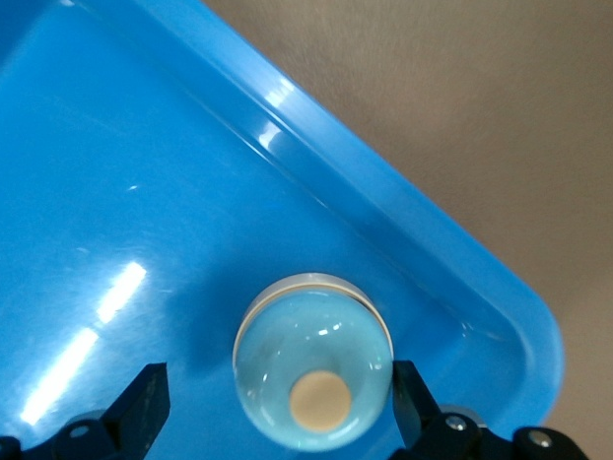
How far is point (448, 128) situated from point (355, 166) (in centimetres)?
5.7

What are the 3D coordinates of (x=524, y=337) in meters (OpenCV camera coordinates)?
(0.078, 0.039, 0.136)

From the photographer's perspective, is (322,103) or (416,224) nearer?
(416,224)

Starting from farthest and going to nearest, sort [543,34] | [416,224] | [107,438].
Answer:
1. [543,34]
2. [416,224]
3. [107,438]

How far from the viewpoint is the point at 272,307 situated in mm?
138

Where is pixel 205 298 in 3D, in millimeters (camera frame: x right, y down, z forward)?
(-42, 29, 158)

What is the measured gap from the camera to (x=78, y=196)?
0.152 metres

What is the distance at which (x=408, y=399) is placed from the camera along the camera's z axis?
125mm

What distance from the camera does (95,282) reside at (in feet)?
0.511

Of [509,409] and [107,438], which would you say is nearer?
[107,438]

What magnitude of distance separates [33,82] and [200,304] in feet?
0.357

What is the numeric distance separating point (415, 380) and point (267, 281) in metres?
0.068

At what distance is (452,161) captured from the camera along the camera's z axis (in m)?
0.159

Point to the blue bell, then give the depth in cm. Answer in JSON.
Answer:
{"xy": [313, 377], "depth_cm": 12.5}

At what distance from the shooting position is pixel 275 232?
0.157 m

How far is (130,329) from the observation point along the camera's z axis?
15.9cm

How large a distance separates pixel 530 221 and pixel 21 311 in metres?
0.218

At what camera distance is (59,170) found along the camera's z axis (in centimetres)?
15.1
